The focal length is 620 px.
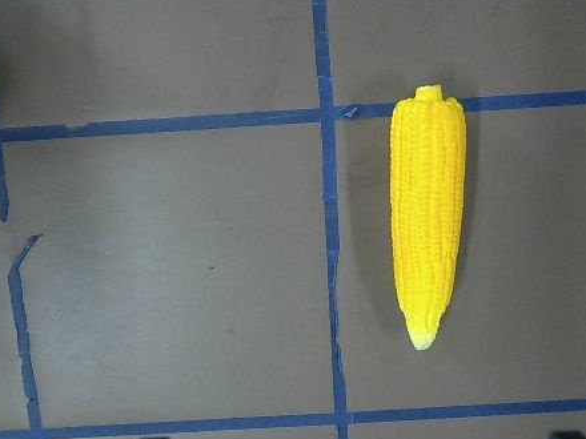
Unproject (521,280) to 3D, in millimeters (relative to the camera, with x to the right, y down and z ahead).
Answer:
(175, 46, 468)

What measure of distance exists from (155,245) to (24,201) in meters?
0.102

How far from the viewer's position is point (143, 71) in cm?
44.8

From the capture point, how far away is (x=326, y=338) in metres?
0.481

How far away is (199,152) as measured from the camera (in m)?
0.458

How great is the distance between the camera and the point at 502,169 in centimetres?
45.3

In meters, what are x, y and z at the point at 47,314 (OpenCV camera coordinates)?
(-0.191, 0.074, 0.484)

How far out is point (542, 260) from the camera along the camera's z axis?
1.525 ft

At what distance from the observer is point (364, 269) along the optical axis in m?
0.470

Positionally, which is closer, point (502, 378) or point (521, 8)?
point (521, 8)

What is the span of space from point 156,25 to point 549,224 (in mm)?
322

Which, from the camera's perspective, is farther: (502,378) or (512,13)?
(502,378)

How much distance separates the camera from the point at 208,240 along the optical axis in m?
0.469

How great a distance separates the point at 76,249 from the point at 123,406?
132 mm

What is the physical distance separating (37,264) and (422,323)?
0.293m

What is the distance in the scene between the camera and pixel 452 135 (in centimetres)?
40.6

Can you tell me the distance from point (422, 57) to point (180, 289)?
249 mm

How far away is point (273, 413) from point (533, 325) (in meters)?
0.216

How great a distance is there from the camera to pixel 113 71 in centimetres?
44.9

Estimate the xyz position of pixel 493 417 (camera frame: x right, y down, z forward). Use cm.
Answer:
(16.1, 15.9, 49.0)

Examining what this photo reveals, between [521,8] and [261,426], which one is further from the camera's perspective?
[261,426]
